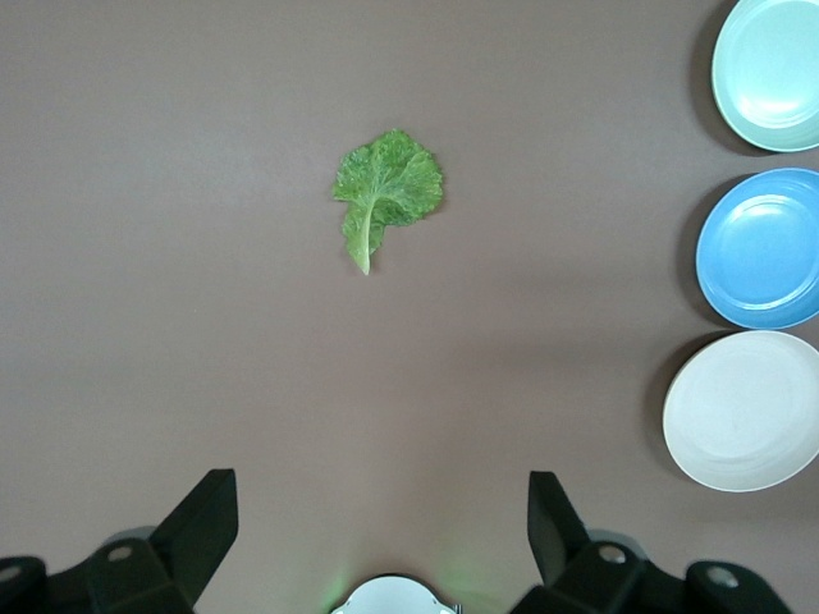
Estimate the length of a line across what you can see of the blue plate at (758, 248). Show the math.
Real size ≈ 18.8 cm
Edges: (757, 175), (757, 328)
Apparent size = 328 - 175 = 153 px
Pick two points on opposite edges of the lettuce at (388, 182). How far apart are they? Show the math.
Real size ≈ 13.8 cm
Edges: (342, 228), (423, 149)
Apparent size = √((423 - 342)² + (228 - 149)²) = 113 px
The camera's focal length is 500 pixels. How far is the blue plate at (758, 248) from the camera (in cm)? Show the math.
Distance from the camera = focal length × real size / apparent size = 500 × 18.8 / 153 = 61.4 cm
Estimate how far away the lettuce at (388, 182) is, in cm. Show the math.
Distance from the camera = focal length × real size / apparent size = 500 × 13.8 / 113 = 61.1 cm
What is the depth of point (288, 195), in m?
0.612
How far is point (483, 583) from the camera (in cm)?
72.4
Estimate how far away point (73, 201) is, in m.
0.613
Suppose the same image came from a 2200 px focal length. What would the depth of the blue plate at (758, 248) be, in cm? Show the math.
Distance from the camera = focal length × real size / apparent size = 2200 × 18.8 / 153 = 270.3 cm
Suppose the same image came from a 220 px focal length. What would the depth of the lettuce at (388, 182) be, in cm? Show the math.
Distance from the camera = focal length × real size / apparent size = 220 × 13.8 / 113 = 26.9 cm
